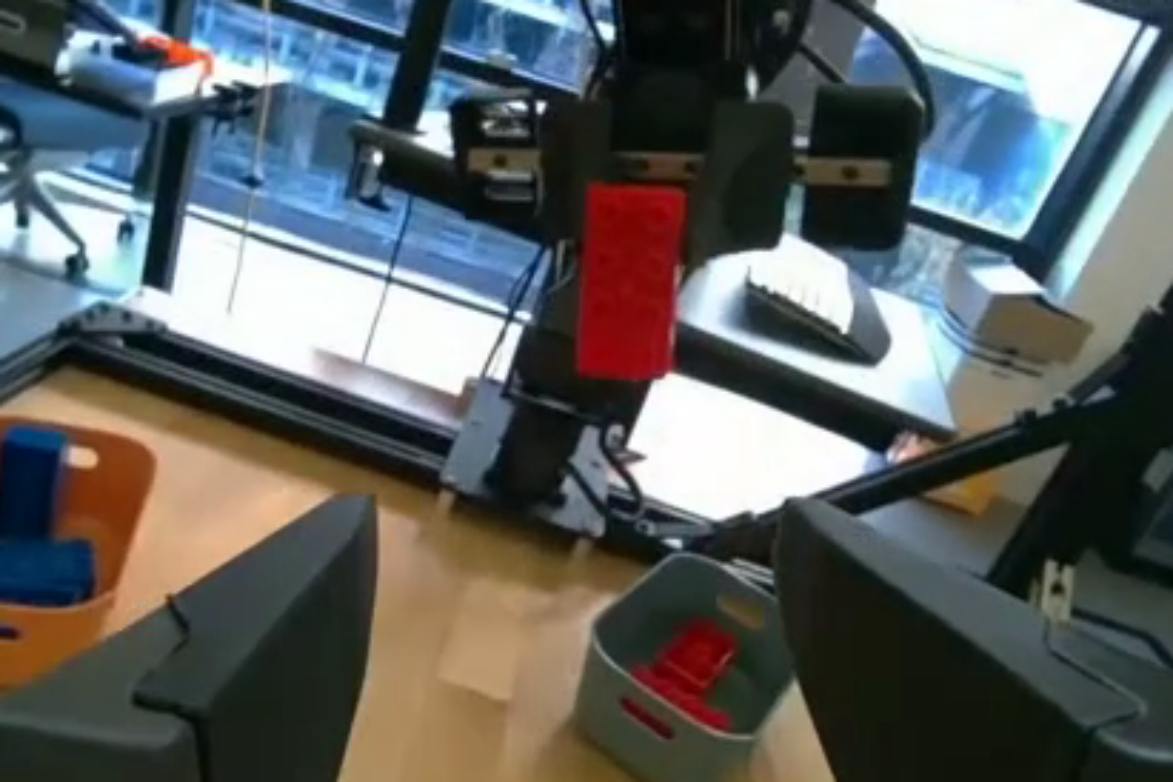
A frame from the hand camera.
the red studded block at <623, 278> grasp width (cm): 3
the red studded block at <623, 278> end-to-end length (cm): 6
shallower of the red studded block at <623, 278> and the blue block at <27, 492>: red studded block
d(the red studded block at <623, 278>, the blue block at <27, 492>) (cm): 37
